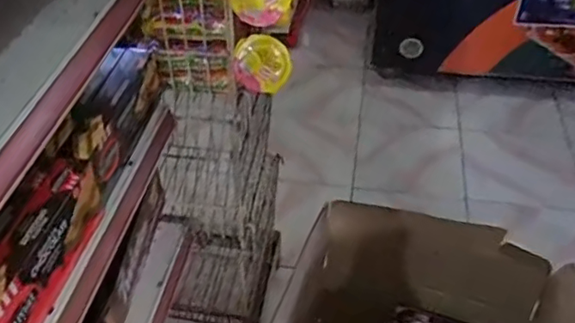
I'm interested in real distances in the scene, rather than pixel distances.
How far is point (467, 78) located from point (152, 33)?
1.300 meters

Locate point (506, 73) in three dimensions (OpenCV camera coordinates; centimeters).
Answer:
(64.9, -26.3, 182.8)

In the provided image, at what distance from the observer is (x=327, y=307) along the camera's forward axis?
119.6cm

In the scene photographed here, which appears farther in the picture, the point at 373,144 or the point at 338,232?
the point at 373,144

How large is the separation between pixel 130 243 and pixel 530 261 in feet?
2.073

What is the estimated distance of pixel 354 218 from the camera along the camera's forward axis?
1.045 meters

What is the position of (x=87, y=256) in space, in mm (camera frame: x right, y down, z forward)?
(-216, 102, 633)

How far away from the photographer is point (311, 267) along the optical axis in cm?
114.4

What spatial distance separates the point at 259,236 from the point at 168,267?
0.458 m

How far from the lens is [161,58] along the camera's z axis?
80.2cm

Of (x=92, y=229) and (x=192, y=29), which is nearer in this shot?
(x=92, y=229)

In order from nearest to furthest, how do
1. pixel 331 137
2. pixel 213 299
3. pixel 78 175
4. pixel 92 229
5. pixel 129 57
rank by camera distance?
pixel 78 175 → pixel 92 229 → pixel 129 57 → pixel 213 299 → pixel 331 137

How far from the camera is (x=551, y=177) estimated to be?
165.1 centimetres

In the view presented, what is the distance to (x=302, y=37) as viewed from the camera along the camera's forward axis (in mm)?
2094

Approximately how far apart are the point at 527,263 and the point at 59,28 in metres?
0.806

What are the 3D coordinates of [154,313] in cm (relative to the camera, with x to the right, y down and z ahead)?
(-19.0, 21.7, 84.5)

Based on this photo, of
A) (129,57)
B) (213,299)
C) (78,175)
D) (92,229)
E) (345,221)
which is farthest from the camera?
(213,299)

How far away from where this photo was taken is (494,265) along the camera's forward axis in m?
1.032

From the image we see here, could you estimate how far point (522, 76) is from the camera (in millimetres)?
1840

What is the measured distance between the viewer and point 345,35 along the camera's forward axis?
7.056 ft

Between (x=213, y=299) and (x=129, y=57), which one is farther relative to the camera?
(x=213, y=299)

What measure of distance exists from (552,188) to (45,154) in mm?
1384

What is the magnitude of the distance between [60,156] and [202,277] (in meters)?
0.685
